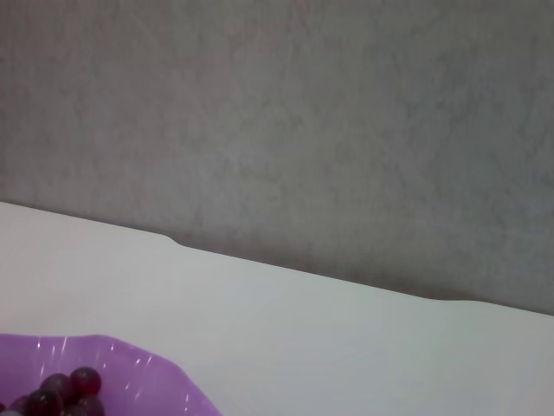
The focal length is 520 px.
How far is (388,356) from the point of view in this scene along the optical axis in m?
0.432

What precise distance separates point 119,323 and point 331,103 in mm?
318

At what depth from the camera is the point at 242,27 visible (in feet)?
1.994

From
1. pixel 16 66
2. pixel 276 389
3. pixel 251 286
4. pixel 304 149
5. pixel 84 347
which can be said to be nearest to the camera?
pixel 84 347

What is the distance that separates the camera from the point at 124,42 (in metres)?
0.683

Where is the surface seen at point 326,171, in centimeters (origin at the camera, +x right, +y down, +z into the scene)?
(5.1, -4.4, 60.6)

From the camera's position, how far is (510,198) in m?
0.532

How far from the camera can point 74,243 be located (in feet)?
2.181

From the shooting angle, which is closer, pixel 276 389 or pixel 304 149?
pixel 276 389

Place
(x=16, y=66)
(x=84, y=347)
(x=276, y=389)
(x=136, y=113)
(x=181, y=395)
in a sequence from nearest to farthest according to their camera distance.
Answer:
(x=181, y=395) < (x=84, y=347) < (x=276, y=389) < (x=136, y=113) < (x=16, y=66)

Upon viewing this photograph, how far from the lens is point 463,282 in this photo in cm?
57.8

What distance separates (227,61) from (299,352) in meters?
0.361

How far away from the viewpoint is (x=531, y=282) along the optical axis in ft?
1.796

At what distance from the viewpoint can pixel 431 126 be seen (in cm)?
54.6

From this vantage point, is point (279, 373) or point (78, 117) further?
point (78, 117)

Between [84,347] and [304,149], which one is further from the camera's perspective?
[304,149]

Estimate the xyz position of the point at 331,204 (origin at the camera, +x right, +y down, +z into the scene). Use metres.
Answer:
(0.057, -0.006, 0.615)

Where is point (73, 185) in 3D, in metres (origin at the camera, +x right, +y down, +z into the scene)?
(-0.310, -0.036, 0.780)

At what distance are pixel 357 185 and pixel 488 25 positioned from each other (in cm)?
20.5

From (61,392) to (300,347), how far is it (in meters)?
0.210

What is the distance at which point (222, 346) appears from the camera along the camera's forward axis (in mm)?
430

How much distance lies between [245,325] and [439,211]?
0.805 ft

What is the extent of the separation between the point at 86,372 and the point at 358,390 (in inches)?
7.46
